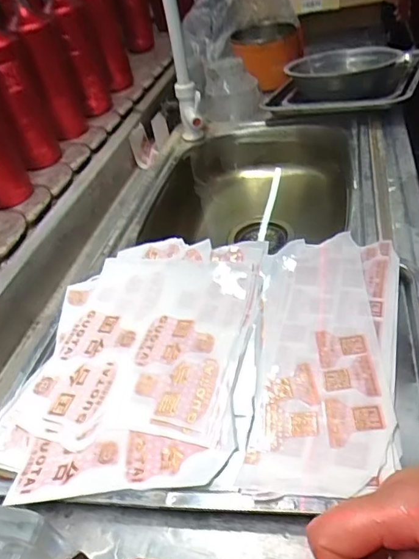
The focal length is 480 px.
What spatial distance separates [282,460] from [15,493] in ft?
0.67

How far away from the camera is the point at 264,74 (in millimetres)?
1031

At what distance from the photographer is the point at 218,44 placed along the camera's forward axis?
1.01 metres

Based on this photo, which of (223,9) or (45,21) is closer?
(45,21)

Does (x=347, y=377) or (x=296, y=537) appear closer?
(x=296, y=537)

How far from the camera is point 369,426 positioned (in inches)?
14.01

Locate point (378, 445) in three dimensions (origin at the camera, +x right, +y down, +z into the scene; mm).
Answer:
(127, 125, 341)

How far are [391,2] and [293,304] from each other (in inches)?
43.60

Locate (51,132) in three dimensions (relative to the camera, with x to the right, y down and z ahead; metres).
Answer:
(-0.265, -0.245, 0.870)

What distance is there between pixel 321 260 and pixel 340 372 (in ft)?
0.49

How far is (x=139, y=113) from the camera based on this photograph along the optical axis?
37.42 inches

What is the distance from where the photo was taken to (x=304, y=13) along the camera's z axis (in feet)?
4.15

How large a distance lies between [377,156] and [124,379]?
0.52 metres

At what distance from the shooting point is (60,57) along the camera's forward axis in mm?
917

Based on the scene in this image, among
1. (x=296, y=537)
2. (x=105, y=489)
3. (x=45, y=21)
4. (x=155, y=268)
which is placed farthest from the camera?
(x=45, y=21)

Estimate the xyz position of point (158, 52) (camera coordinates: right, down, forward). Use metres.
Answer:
(-0.126, -0.573, 1.310)

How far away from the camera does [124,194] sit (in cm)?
85.4

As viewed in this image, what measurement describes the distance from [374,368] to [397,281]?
0.12m

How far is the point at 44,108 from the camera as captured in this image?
2.901 ft

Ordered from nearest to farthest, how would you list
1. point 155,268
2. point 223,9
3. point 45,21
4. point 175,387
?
point 175,387
point 155,268
point 45,21
point 223,9

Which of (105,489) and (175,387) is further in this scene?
(175,387)

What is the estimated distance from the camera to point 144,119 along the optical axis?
0.94 meters

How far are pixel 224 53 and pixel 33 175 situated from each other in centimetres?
46.1
